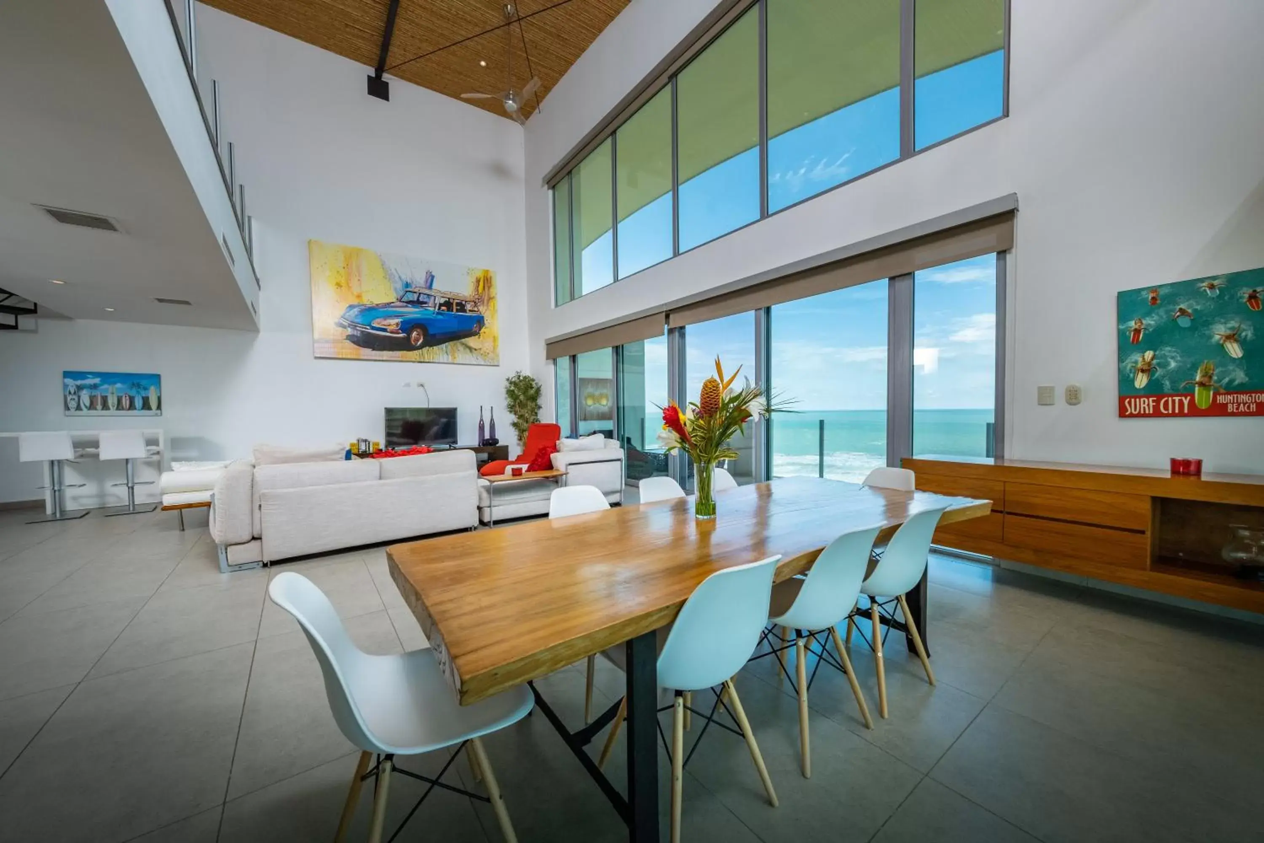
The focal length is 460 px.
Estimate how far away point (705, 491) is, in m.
1.880
